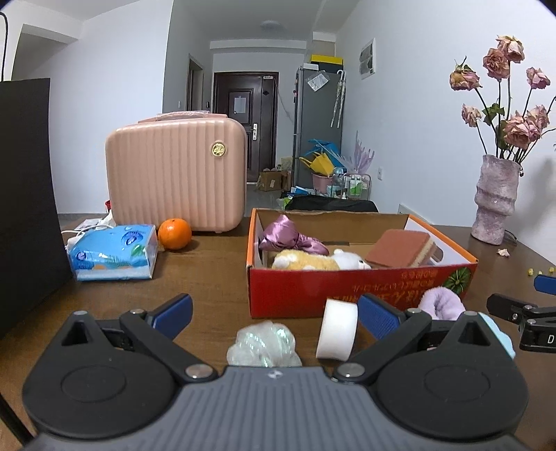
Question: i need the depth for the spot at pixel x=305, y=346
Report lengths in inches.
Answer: 10.1 inches

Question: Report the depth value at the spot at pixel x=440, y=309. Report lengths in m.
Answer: 0.228 metres

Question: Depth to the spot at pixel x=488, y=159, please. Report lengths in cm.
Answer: 49.6 centimetres

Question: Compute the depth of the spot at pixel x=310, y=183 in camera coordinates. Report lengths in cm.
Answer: 300.9 centimetres

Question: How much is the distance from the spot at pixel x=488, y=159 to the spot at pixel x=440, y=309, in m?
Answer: 0.546 metres

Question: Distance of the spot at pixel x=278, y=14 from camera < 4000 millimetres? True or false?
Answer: True

